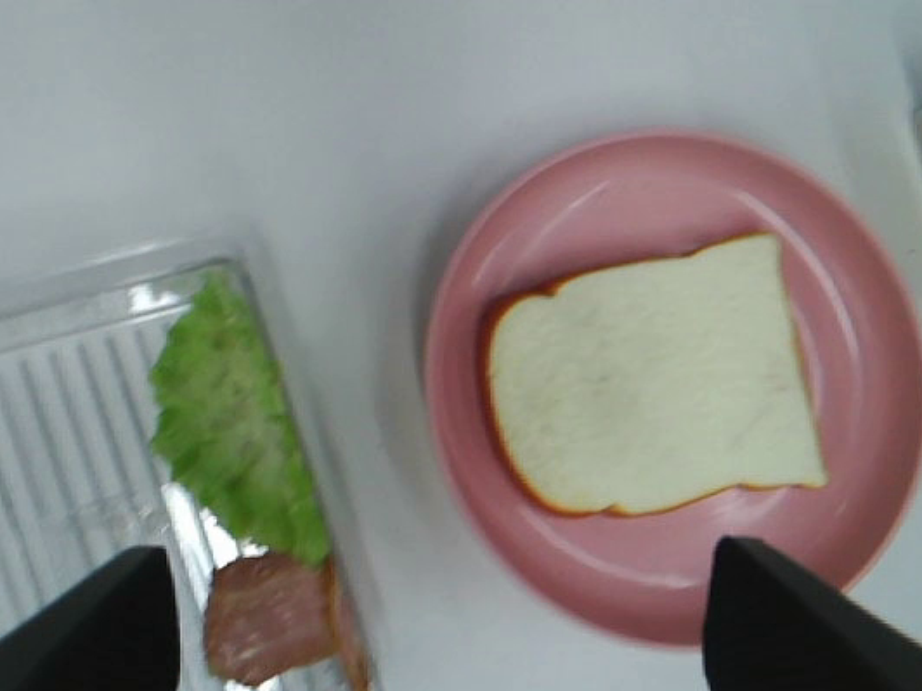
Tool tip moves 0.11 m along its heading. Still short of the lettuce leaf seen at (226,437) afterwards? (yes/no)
yes
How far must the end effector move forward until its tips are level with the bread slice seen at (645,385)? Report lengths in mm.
~216 mm
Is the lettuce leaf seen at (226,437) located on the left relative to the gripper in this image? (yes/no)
yes
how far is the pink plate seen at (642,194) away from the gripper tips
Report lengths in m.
~0.278 m
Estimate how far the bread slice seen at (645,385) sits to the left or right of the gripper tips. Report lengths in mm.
right: 85 mm
